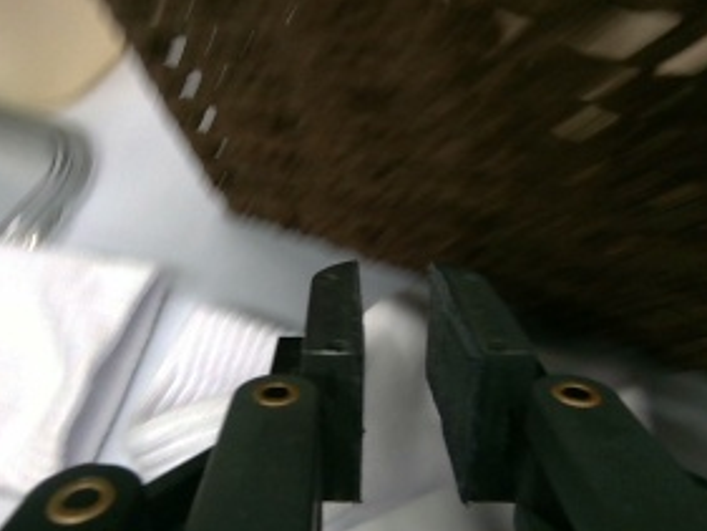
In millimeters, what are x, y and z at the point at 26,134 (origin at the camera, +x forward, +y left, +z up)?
(219, 132, 53)

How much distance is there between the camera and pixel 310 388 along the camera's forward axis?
0.070 metres

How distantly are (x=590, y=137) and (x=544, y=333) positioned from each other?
0.068 m

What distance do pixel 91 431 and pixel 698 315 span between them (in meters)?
0.151

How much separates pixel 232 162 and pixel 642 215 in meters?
0.106

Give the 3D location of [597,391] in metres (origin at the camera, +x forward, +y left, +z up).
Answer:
(0.070, -0.031, -0.016)

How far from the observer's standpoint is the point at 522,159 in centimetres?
10.5

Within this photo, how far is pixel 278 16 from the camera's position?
0.339 feet

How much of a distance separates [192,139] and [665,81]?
12.2 cm

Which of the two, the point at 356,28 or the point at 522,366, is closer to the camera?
the point at 522,366

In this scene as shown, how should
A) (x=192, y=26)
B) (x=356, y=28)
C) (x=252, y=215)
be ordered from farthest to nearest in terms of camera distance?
1. (x=252, y=215)
2. (x=192, y=26)
3. (x=356, y=28)

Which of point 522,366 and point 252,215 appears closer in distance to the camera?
point 522,366

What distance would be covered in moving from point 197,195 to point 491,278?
10.6 cm

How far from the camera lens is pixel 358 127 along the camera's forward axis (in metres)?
0.120

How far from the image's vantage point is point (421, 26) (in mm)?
89

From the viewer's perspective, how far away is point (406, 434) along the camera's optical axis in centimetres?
12.0

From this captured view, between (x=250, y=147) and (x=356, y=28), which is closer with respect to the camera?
(x=356, y=28)

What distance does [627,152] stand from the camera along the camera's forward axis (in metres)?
0.091

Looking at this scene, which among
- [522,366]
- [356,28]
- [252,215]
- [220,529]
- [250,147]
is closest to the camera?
[220,529]

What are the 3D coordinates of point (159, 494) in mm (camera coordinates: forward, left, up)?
(61, 22, -26)

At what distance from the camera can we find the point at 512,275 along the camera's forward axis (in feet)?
0.447

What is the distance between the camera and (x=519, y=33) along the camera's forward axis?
0.082 m

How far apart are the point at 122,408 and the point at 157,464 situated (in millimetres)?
31
